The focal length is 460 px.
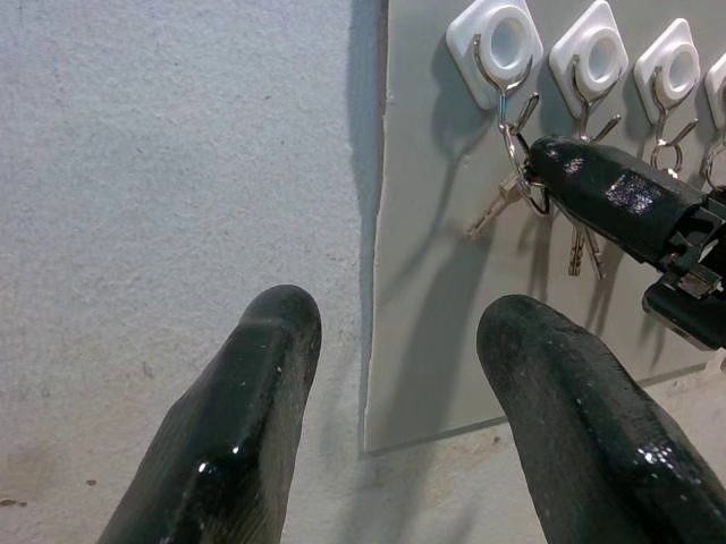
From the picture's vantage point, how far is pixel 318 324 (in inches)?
3.95

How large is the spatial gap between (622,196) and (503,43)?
0.259 feet

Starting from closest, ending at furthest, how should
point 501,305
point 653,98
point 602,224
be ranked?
point 501,305 < point 602,224 < point 653,98

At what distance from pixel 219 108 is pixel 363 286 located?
0.091 meters

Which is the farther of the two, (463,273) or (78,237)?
(463,273)

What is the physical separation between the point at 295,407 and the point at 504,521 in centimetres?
27.2

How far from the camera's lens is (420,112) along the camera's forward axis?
186 millimetres

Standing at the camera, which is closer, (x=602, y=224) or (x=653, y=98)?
(x=602, y=224)

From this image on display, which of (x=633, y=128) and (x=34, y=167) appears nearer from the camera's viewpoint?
(x=34, y=167)

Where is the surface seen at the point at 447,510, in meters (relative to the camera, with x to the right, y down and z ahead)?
(0.045, 0.138, 0.269)

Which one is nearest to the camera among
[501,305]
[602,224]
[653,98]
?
[501,305]

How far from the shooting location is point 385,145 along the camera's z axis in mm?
187

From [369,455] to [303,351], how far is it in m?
0.166

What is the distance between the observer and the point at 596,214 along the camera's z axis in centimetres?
18.1

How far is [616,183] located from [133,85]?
176 millimetres

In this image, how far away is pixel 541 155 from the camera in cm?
19.7

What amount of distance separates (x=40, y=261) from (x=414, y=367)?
0.521ft

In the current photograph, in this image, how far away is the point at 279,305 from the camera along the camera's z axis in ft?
0.296

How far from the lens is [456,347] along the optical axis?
0.230m

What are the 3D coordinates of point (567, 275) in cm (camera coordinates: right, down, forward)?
(10.8, 0.1, 25.1)

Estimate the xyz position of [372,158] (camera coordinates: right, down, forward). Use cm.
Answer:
(0.1, -4.7, 18.6)

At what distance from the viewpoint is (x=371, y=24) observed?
0.565 feet

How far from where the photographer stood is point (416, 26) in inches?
6.97
